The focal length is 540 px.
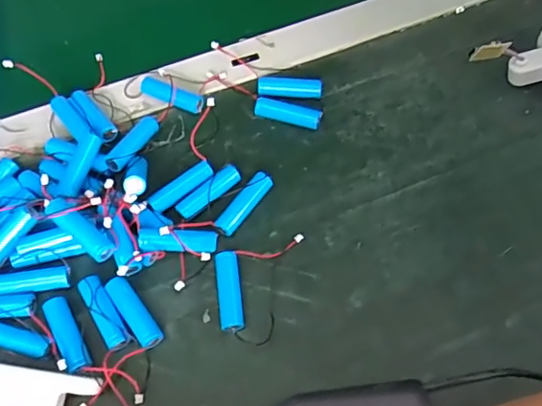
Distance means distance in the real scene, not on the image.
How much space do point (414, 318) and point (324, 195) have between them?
0.106 metres

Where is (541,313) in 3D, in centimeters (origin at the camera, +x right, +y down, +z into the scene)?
(17.3, 7.1, 33.6)

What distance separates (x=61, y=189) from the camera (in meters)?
0.374

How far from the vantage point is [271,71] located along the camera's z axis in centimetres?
44.4

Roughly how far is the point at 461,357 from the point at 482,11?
30.0 cm

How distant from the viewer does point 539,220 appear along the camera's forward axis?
36.8 centimetres

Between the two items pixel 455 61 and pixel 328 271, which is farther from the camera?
pixel 455 61

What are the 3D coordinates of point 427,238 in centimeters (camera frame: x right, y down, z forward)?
(10.9, 2.5, 37.1)

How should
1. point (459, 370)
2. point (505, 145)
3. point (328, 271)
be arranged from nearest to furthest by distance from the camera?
1. point (459, 370)
2. point (328, 271)
3. point (505, 145)

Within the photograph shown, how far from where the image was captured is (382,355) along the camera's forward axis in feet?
1.105

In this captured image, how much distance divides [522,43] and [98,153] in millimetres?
340

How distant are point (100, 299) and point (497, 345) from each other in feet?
0.828

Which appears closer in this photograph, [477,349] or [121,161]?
[477,349]

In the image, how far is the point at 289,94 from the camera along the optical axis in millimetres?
424

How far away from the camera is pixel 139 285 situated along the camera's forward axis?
368mm

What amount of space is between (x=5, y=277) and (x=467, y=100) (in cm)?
35.8

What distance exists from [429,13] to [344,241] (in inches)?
9.16

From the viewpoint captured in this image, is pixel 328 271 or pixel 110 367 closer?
pixel 110 367

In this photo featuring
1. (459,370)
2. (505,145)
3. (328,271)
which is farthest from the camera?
(505,145)

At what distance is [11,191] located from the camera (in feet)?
1.270

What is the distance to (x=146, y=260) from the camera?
14.28 inches

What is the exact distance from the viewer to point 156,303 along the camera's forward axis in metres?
0.360

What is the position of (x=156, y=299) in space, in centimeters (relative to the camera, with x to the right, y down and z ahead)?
(-7.5, 6.4, 36.1)
